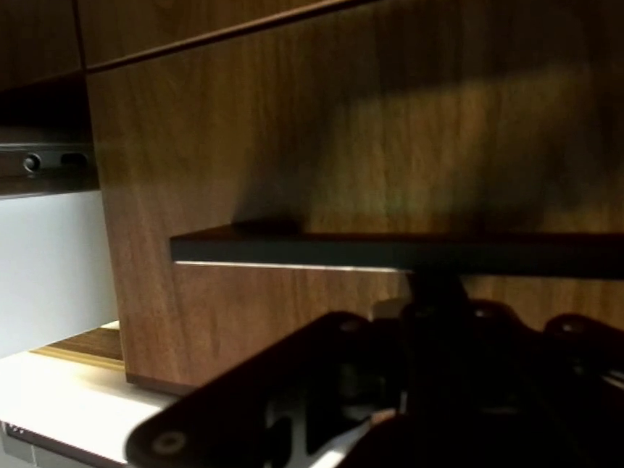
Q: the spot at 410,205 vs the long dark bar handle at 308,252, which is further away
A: The spot at 410,205
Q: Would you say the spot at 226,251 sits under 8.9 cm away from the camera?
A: No
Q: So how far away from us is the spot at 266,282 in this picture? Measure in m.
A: 0.228 m
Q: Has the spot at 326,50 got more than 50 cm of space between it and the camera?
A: No
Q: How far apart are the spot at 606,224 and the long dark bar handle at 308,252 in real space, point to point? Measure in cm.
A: 9.1 cm
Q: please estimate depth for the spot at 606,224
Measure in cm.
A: 16.0 cm
